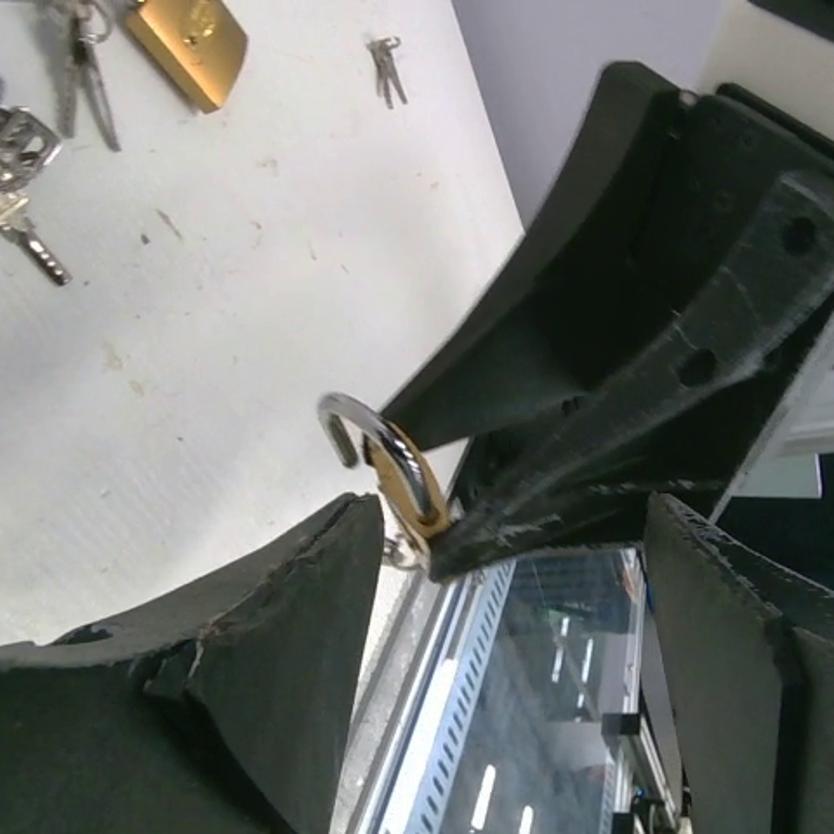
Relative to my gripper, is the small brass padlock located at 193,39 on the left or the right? left
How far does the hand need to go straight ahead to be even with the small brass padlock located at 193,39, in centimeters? 22.2
